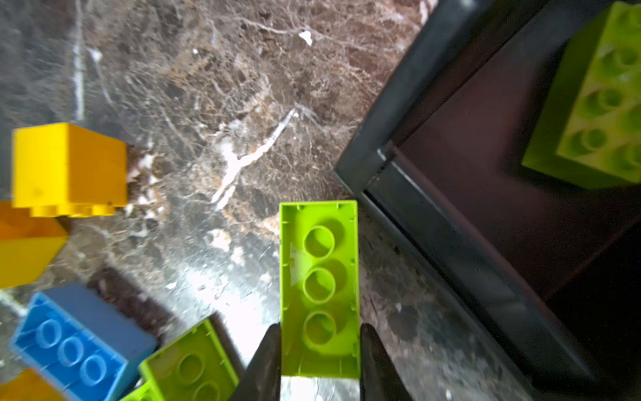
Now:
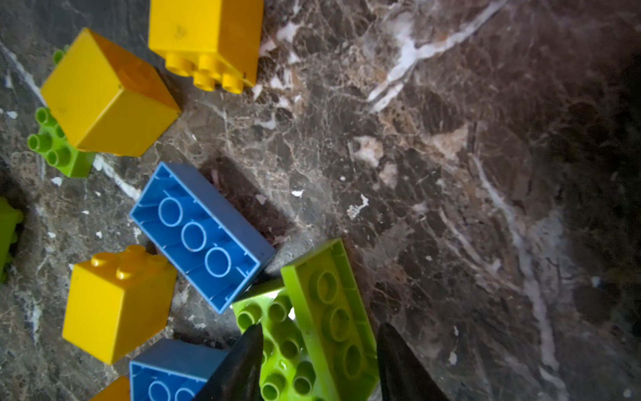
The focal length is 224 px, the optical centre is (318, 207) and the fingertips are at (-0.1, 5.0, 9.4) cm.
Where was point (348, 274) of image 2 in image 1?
[217, 349]
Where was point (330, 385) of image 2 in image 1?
out of view
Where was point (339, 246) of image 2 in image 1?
[204, 326]
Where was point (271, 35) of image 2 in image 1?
[134, 166]
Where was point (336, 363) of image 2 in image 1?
out of view
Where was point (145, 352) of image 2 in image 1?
out of view
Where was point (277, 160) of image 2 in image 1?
[152, 261]
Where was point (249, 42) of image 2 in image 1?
[113, 176]
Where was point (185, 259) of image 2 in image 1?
[64, 374]
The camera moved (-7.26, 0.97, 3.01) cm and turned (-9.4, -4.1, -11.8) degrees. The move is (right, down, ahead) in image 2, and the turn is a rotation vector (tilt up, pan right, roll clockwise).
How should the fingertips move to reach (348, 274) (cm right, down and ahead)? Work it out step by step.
Same point in image 1: (217, 349)
Lens distortion: small
Corrected for the turn = (217, 349) rotated by (9.4, 4.1, 11.8) degrees = (222, 280)
Shift in x = 222 − 348 = -126 px
Pixels from centre = 222 − 318 = -96 px
Depth = (focal length × move right − pixels from centre × move ahead) / shift = (224 × (-7.26) − (-96) × 3.01) / (-126) = (-1626.24 − (-288.96)) / (-126) = -1337.28 / (-126) = 10.6 cm
Right of the camera ≈ 1.4 cm
Down from the camera ≈ 3.0 cm
From the fingertips = (right, down, depth) − fingertips = (1.4, 3.0, 10.6) − (-0.1, 5.0, 9.4) = (1.5, -2.0, 1.2) cm
Between the fingers? no
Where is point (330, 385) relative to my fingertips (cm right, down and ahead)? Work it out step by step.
Same point in image 1: out of view, so can't triangulate
Estimated depth ≈ 8.9 cm
Right of the camera ≈ 0.5 cm
Down from the camera ≈ 6.6 cm
From the fingertips = (right, down, depth) − fingertips = (0.5, 6.6, 8.9) − (-0.1, 5.0, 9.4) = (0.6, 1.6, -0.5) cm
Between the fingers? maybe
